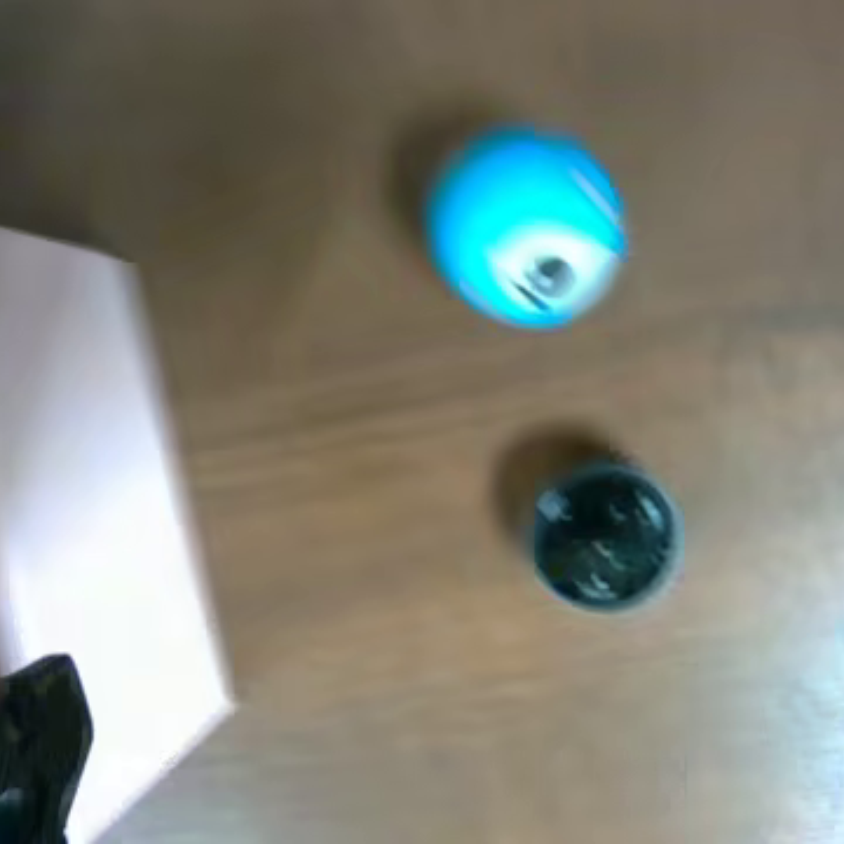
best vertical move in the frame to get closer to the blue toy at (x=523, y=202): up
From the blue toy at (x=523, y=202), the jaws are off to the left as seen in the photo.
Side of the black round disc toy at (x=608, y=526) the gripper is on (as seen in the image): left
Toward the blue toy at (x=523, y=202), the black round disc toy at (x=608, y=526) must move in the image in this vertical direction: up.
